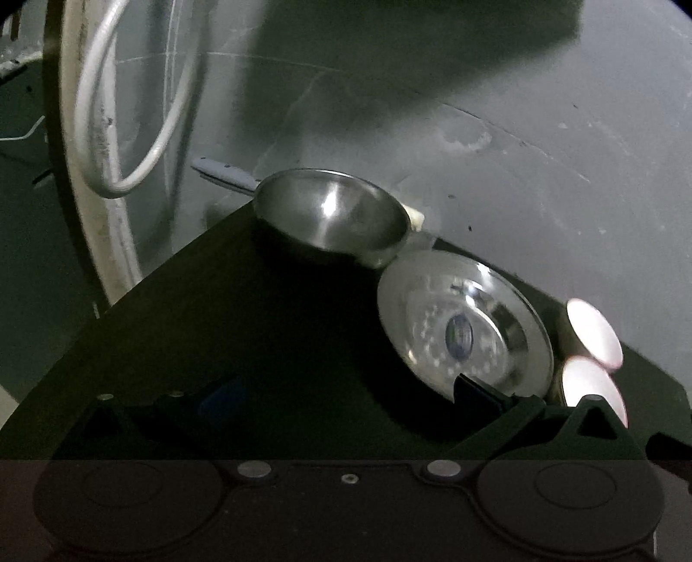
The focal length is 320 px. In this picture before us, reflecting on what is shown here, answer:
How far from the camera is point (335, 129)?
34.3cm

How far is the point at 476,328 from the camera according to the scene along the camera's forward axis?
0.268m

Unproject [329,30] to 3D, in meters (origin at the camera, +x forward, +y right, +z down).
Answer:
(0.266, -0.023, -0.299)

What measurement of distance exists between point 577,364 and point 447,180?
0.777 ft

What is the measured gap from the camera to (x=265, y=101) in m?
0.345

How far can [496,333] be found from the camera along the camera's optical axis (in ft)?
0.878

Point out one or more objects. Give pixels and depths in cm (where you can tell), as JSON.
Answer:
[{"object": "dark table", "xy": [242, 328], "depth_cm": 21.8}, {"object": "grey wall", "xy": [475, 129], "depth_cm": 28.8}, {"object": "white cable", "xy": [161, 142]}, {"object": "steel plate", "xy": [465, 330], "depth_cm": 26.3}, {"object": "steel bowl", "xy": [333, 215], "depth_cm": 30.3}]

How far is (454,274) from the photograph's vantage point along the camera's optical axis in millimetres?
288

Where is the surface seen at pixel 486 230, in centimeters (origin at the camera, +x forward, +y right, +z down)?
(35.4, 16.1, -8.3)

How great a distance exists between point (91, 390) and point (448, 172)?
15.08 inches

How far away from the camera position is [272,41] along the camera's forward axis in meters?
0.289

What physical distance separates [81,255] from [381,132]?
58.9cm

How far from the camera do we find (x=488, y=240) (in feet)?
1.183

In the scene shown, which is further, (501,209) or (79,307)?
(79,307)

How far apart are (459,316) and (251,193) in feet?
0.853

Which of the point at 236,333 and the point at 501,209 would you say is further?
the point at 501,209

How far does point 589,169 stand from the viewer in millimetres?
258
